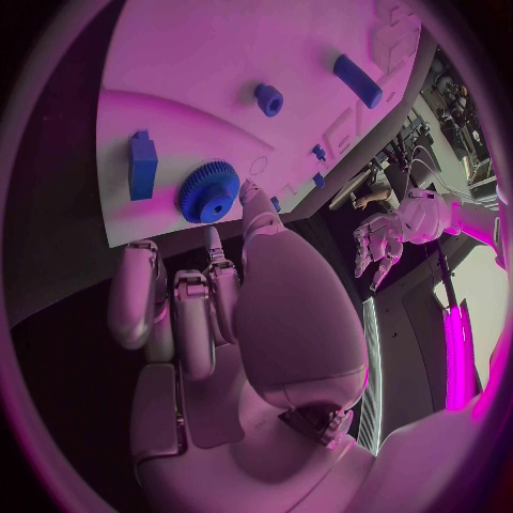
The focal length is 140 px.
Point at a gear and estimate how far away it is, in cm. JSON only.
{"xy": [208, 192], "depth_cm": 11.3}
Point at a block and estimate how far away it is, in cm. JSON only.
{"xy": [142, 162], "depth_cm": 5.0}
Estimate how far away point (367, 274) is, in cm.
205.1
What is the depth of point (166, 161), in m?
0.08
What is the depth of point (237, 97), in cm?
6.3
